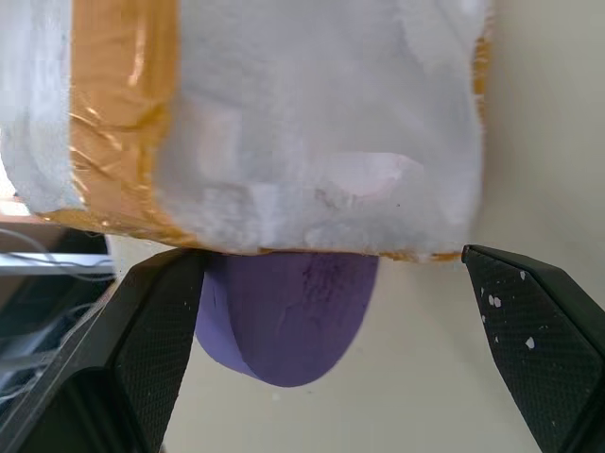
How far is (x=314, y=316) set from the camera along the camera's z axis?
0.366 ft

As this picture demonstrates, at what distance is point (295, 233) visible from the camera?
0.254ft

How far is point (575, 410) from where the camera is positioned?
0.205ft

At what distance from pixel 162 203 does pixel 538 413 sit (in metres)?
0.082

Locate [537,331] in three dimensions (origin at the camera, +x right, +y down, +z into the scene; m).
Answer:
(0.046, 0.020, 0.072)

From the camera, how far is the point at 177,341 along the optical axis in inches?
3.07

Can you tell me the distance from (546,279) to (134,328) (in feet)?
0.256

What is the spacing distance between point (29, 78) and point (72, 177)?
0.029 m

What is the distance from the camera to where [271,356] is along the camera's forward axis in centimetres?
10.2

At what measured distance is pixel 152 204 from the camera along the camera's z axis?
0.219 feet

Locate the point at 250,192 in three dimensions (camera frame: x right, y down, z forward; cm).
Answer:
(-1.0, -0.7, 7.3)

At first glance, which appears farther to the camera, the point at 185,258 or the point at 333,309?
the point at 333,309

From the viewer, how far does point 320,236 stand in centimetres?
8.2

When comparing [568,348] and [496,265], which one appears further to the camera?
[496,265]

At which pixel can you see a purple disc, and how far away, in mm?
[284, 317], 102 mm

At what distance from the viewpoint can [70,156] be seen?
70mm

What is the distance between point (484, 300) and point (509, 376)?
1.9 centimetres

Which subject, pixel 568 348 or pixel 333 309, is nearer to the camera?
pixel 568 348
